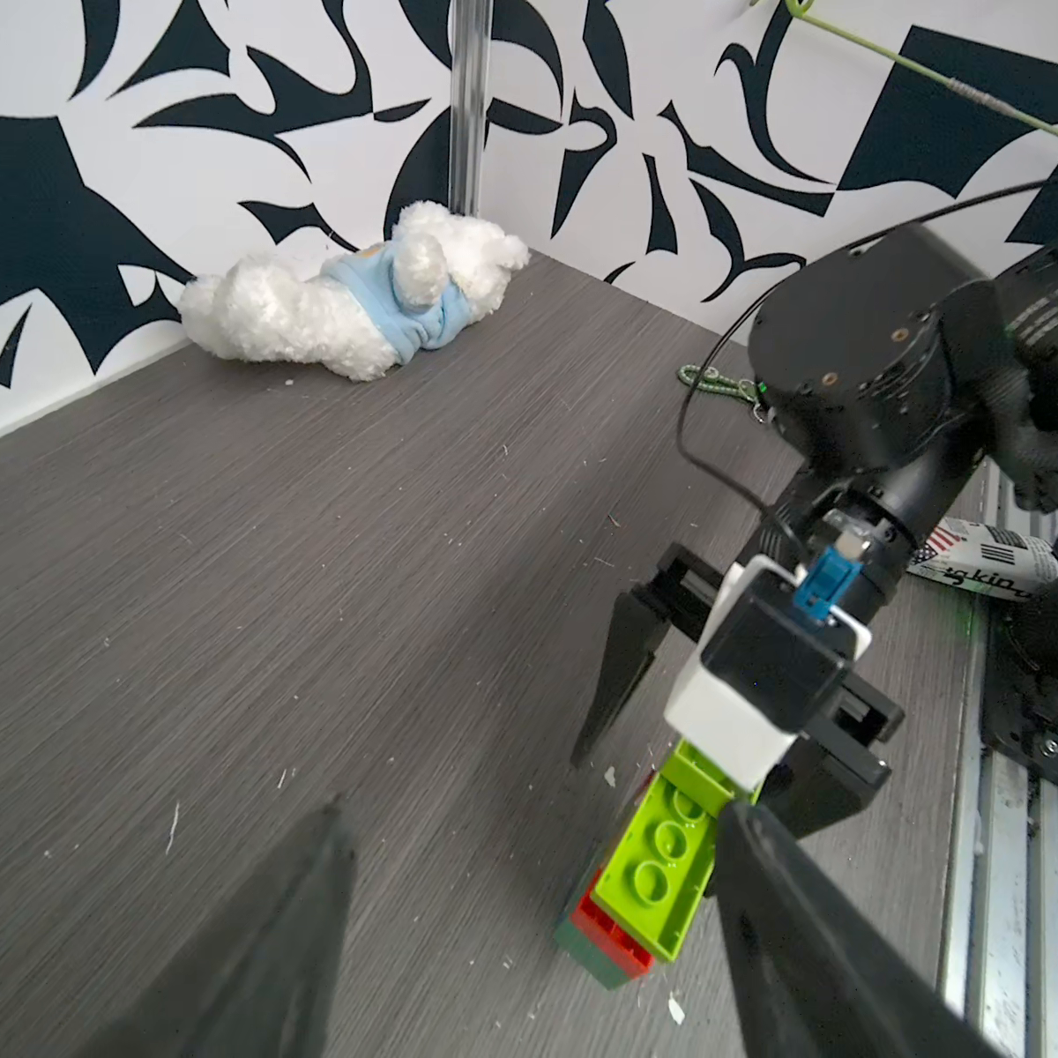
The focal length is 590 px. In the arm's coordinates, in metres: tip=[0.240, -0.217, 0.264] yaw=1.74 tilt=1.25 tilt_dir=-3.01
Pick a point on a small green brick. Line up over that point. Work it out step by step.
Small green brick: pixel (651, 887)
Spot straight below the gripper: (464, 1029)
Error right in the image ≈ 0.059 m
Error up in the image ≈ 0.026 m
Image right, in the arm's axes = (cos(yaw), sin(yaw)) = (cos(1.74), sin(1.74)) = (-0.168, 0.986)
Image up, in the arm's axes = (-sin(yaw), cos(yaw)) = (-0.986, -0.168)
Move = error right × image right + error up × image up = 0.059 × (-0.168, 0.986) + 0.026 × (-0.986, -0.168) = (-0.036, 0.054) m
New position = tip + move = (0.240, -0.217) + (-0.036, 0.054) = (0.204, -0.163) m
Length of the move = √((-0.036)² + 0.054²) = 0.065 m
Lined up before the move (within 0.02 m)? 0.065 ≥ 0.02, so no
